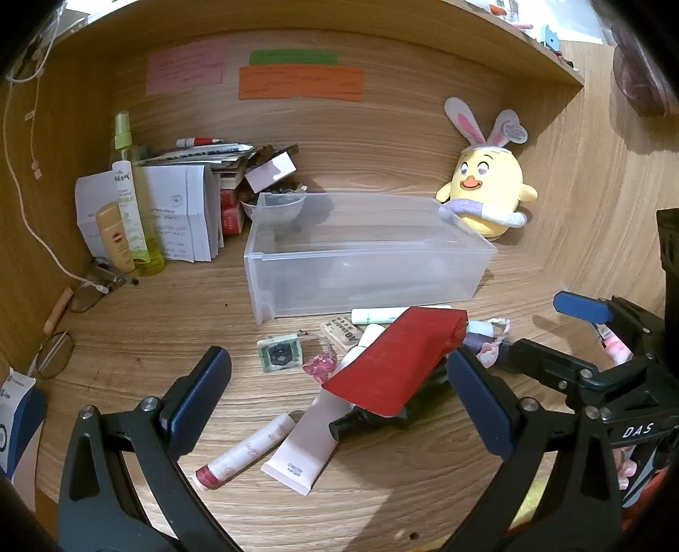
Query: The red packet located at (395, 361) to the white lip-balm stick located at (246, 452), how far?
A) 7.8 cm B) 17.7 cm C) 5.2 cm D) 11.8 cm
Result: D
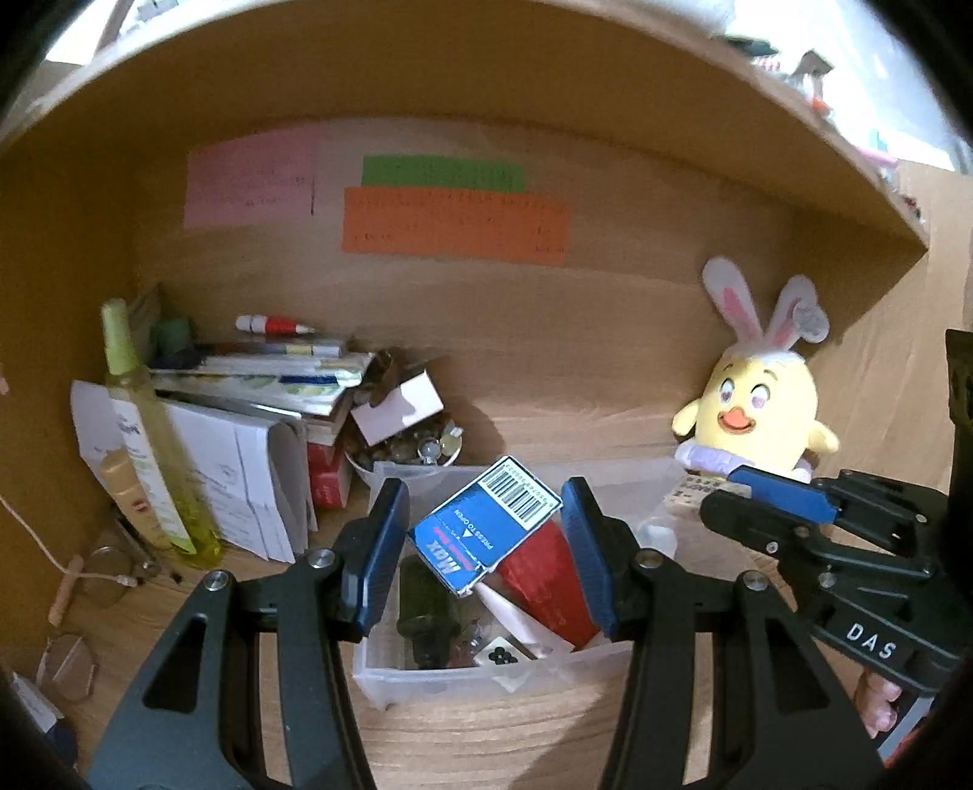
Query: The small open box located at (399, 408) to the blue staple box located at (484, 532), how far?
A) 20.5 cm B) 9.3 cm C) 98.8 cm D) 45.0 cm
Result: A
